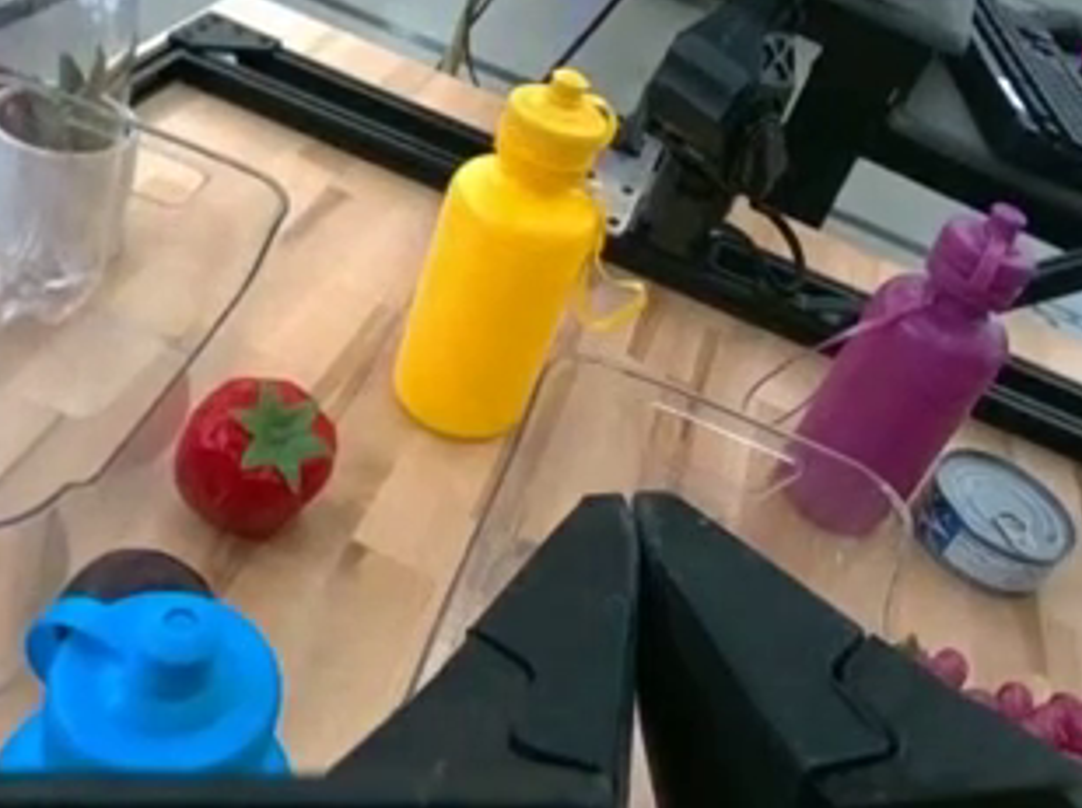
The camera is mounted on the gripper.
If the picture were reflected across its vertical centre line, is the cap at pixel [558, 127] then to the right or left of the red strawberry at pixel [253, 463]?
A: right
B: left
B
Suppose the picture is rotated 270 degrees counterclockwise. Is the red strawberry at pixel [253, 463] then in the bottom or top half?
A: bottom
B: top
B
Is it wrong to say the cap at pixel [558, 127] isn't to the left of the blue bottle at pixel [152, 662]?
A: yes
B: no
B
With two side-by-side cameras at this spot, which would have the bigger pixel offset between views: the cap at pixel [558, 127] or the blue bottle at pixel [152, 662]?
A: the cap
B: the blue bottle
B
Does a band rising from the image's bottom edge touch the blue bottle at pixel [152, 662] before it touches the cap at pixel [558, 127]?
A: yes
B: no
A
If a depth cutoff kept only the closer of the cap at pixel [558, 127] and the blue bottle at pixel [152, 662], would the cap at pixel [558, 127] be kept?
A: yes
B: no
B
